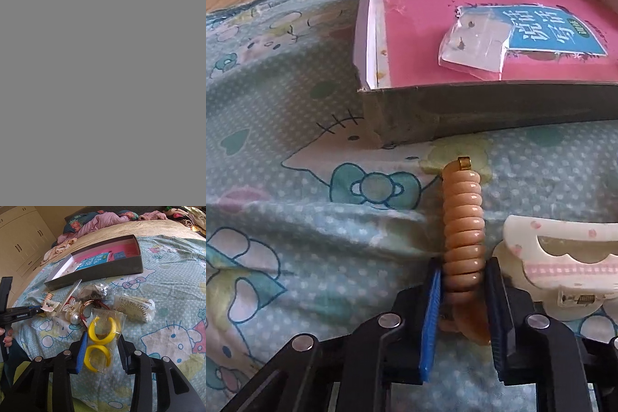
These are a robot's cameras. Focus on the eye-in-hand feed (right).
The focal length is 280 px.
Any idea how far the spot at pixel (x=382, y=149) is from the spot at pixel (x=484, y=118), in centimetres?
5.4 centimeters
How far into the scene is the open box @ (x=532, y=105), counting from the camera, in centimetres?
12.8 centimeters
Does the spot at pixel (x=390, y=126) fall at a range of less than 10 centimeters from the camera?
Nope
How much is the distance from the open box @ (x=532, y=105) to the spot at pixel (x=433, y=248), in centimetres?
8.7 centimeters
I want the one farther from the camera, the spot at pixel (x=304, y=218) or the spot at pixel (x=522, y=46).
The spot at pixel (x=522, y=46)
